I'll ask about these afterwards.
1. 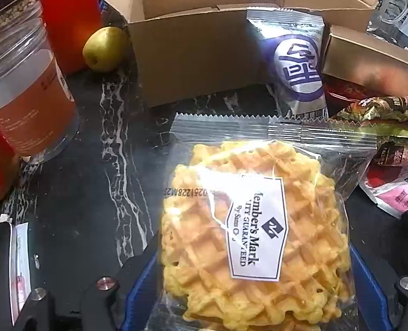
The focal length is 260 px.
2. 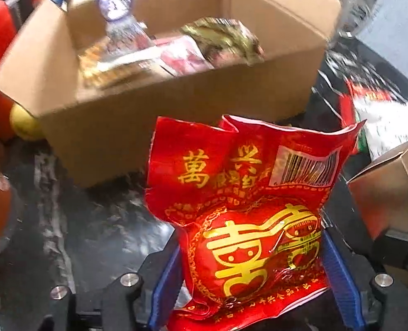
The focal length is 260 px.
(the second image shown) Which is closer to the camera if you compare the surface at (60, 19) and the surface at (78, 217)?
The surface at (78, 217).
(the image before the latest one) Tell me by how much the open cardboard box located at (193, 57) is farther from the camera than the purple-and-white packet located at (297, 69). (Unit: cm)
About 4.1 cm.
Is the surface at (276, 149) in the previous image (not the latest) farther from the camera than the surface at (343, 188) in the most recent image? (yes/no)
No.
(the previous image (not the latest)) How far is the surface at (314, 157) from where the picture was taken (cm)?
About 10.8 cm.
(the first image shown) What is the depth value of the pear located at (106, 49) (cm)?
About 24.7 cm.
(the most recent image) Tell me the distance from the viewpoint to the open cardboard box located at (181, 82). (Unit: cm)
About 15.4 cm.
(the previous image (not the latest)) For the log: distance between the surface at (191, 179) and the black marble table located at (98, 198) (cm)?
About 11.3 cm.
